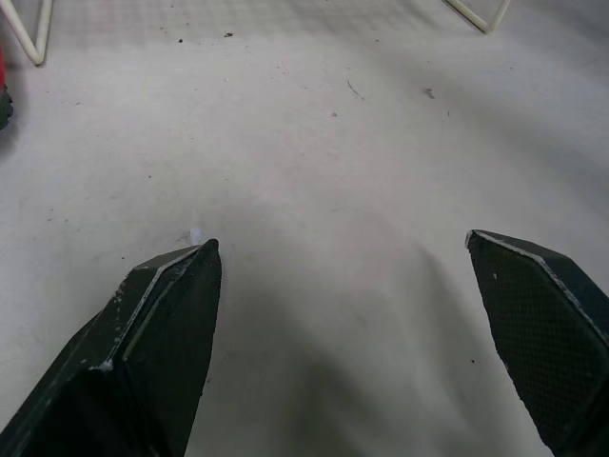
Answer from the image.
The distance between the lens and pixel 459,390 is 99mm.
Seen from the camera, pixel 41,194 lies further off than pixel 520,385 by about 43mm.
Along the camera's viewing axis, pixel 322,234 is 124mm out.
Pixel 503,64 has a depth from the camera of 212mm.
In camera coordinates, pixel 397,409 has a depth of 96mm.
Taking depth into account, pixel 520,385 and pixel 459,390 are 23mm apart.
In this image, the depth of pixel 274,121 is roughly 157mm.
